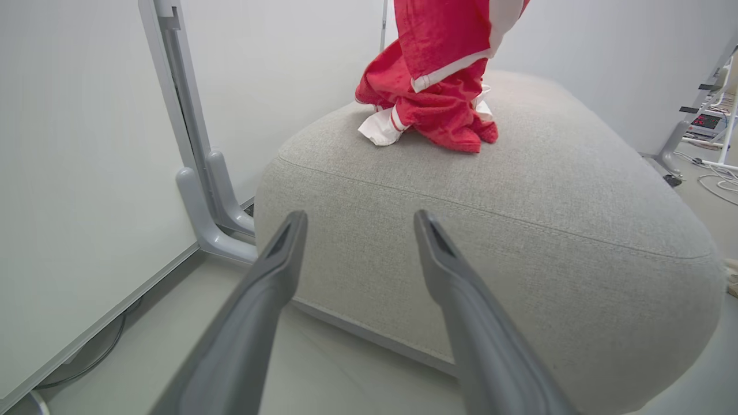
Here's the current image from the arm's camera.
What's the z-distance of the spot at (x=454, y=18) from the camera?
298 mm
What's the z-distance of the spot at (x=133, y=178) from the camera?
440 mm
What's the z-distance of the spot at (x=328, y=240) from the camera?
348 mm
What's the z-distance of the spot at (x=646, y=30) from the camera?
897 mm
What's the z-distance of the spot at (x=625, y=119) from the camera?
1037 mm
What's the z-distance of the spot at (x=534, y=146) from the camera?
353 mm
